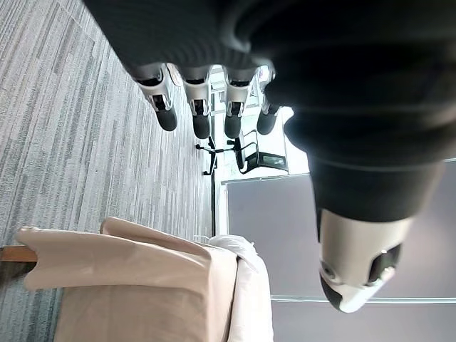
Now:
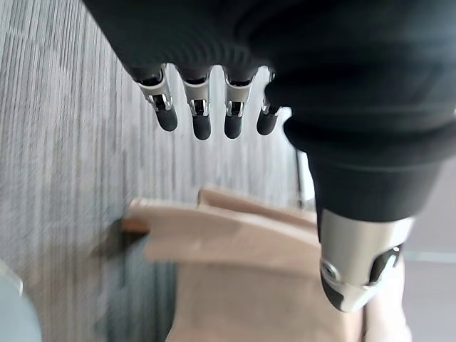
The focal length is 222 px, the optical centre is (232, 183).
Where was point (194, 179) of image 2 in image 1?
[103, 216]
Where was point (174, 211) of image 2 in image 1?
[71, 236]
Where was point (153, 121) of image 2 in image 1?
[68, 150]
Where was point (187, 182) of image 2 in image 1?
[93, 216]
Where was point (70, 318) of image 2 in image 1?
out of view
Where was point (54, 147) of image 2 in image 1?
out of view
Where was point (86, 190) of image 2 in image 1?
out of view
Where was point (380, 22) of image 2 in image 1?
on the gripper
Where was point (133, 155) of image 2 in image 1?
[35, 181]
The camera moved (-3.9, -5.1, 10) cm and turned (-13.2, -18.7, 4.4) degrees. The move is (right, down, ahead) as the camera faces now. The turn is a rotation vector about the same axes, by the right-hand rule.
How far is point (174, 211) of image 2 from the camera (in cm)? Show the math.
Same point in image 1: (71, 236)
Lens distortion: small
Corrected for the turn = (71, 236) rotated by (13.2, 18.7, -4.4) degrees = (168, 187)
Parallax in y = 187 - 211 = -24 px
Pixels from centre = 187 - 183 = 4 px
Depth = (focal length * move down - pixels from centre * move ahead) / parallax = (222 * (-5.1) - 4 * 10) / (-24) = (-1132.2 - 40) / (-24) = -1172.2 / (-24) = 48.8 cm
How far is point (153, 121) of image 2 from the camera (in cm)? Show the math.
Same point in image 1: (68, 150)
Lens distortion: small
Corrected for the turn = (68, 150) rotated by (13.2, 18.7, -4.4) degrees = (152, 114)
Parallax in y = 114 - 121 = -7 px, too small to triangulate
Estimated depth ~ 70.7 cm
